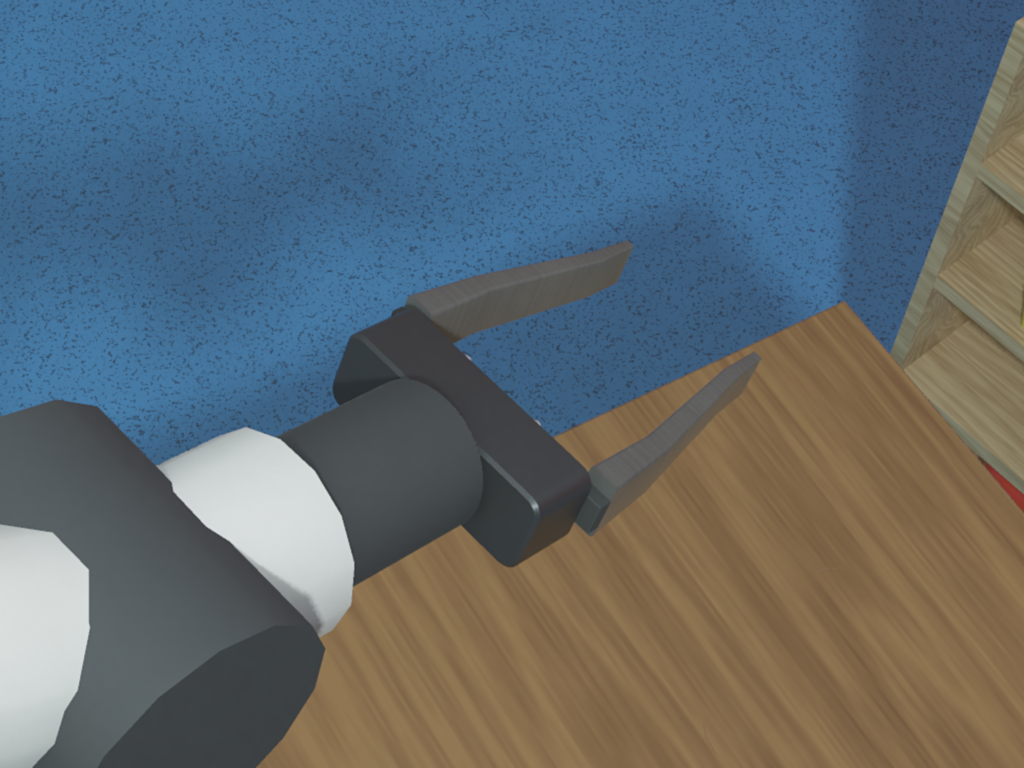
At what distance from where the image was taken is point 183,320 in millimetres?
2070

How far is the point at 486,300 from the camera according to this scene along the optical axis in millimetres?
713

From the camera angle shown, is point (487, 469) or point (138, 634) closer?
point (138, 634)

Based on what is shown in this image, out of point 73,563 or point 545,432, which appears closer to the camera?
point 73,563

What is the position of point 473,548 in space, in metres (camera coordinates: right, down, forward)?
(-0.021, 0.088, 1.070)

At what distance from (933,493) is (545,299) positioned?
0.44 meters

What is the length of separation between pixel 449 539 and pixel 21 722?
0.58 metres

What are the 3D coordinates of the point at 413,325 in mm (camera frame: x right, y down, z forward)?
(-33, -20, 675)

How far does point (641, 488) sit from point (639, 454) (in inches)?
0.67

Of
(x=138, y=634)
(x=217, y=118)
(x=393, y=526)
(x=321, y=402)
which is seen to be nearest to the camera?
(x=138, y=634)

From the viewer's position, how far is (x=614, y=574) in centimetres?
106.6

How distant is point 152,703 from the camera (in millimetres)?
508

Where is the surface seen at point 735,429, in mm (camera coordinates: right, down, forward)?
(126, 26, 1126)

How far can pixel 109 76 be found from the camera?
7.416ft

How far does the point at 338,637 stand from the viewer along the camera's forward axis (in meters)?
1.03

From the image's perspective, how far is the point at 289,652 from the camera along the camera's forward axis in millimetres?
551

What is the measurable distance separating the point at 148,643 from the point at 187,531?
0.136ft

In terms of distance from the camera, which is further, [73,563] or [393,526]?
[393,526]

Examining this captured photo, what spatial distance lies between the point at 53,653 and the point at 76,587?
0.069 ft

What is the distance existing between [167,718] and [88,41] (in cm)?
187.5

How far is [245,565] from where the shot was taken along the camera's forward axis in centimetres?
55.5

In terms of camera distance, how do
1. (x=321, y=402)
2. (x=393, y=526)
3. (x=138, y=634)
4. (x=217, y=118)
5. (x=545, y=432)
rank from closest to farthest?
(x=138, y=634)
(x=393, y=526)
(x=545, y=432)
(x=321, y=402)
(x=217, y=118)

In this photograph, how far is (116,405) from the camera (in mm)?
2004
